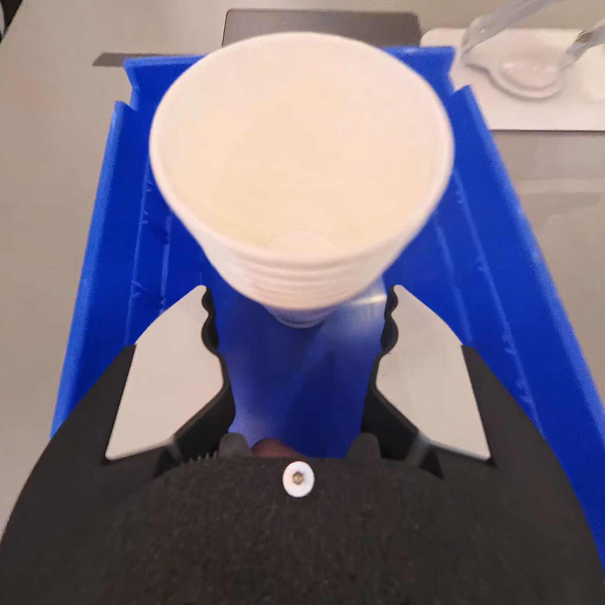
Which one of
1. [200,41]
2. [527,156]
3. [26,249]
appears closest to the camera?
[26,249]

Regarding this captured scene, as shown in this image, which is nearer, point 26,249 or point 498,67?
point 26,249

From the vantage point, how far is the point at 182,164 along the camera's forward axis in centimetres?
8.1

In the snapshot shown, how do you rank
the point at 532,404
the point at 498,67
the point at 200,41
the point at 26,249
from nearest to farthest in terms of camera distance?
the point at 532,404, the point at 26,249, the point at 498,67, the point at 200,41

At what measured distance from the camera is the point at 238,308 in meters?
0.215

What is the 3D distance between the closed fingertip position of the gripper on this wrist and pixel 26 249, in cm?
26.8

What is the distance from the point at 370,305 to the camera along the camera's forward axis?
219 millimetres

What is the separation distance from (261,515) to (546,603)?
0.044 metres

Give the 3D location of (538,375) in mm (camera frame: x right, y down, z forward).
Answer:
(112, 35, 120)

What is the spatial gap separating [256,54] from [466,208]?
0.139 m

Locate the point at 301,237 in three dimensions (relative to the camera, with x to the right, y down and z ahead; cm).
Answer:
(-0.1, -3.5, 13.6)

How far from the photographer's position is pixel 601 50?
316mm

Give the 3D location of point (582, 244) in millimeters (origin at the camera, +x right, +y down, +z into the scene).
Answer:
(264, -55, 239)

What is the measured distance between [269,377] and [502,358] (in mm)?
150

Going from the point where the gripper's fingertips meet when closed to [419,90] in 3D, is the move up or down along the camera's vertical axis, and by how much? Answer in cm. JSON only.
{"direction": "up", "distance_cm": 5.7}

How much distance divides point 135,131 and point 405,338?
7.70 inches

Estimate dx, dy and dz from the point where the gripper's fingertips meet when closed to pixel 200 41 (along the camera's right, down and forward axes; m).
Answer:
(-0.127, -0.319, 0.176)

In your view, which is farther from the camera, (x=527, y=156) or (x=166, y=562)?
(x=527, y=156)

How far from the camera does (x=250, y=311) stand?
0.215 metres

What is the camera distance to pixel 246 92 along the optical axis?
92 millimetres

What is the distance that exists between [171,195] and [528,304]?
0.159 meters

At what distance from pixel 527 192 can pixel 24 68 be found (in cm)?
58.2

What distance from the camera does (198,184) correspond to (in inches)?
3.45

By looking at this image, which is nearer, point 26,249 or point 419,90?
point 419,90

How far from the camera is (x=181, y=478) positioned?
0.049m

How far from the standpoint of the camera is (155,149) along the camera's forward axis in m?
0.073

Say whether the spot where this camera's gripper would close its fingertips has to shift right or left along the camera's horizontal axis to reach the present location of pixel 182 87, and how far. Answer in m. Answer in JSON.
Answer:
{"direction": "left", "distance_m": 0.037}
